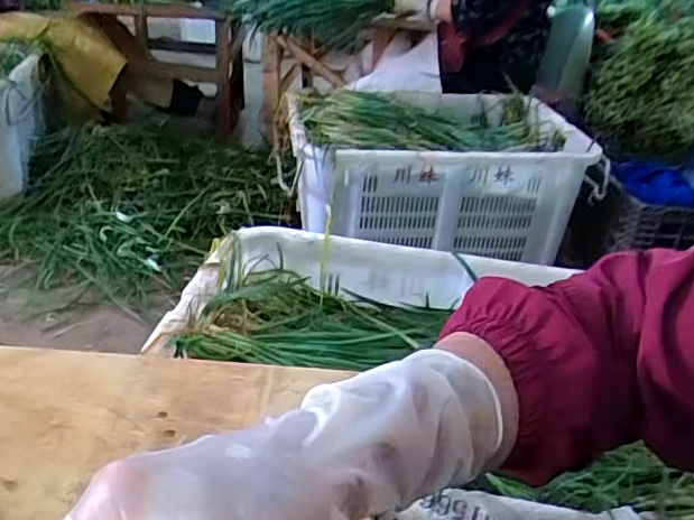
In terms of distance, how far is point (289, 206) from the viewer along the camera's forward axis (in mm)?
1644

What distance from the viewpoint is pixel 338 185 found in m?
1.244

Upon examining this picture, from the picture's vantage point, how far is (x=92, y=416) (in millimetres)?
410

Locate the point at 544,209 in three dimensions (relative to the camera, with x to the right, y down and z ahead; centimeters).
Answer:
(41.5, -10.7, 132.7)

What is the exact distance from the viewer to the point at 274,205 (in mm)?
1640

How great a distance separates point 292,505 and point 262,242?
770 millimetres

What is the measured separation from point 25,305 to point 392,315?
863mm

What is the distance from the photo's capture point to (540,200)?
51.34 inches

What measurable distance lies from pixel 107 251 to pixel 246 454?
1369mm

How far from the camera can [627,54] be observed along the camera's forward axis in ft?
4.734

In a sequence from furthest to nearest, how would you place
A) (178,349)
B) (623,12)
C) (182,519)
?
(623,12)
(178,349)
(182,519)

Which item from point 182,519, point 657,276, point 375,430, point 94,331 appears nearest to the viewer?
point 182,519

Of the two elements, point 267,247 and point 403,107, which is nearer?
point 267,247

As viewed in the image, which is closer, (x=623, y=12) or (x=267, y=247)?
(x=267, y=247)

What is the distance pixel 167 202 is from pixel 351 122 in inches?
21.59

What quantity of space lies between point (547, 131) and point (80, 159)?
1.150 m

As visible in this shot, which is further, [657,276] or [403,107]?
[403,107]

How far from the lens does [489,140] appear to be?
1.499 meters

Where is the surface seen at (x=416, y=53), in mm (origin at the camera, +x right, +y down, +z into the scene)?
(165, -491, 1497)

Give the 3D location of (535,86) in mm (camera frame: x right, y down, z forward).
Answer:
(480, -442, 1608)

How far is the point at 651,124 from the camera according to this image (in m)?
1.487

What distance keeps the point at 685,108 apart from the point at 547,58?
343 millimetres

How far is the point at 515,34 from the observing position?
56.68 inches
